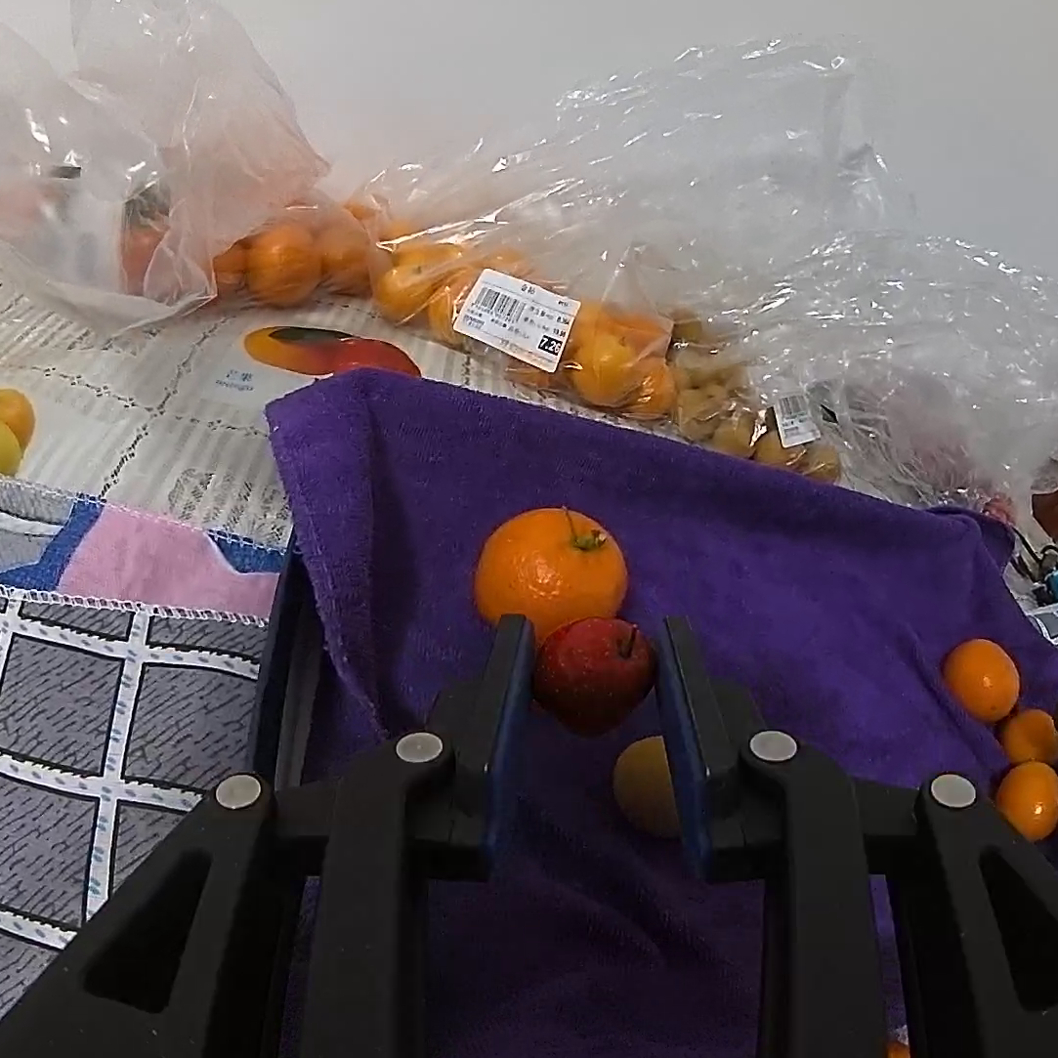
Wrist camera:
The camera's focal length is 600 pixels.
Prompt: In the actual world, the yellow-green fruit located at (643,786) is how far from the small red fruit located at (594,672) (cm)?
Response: 4.6

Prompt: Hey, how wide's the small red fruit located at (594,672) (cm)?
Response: 2.1

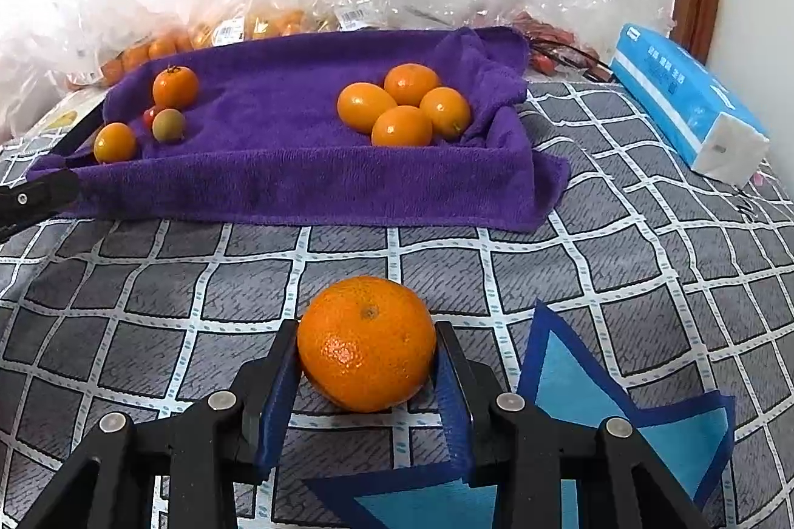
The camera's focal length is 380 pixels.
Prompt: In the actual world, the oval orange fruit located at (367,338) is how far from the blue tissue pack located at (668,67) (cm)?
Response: 29.9

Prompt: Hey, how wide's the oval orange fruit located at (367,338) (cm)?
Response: 3.9

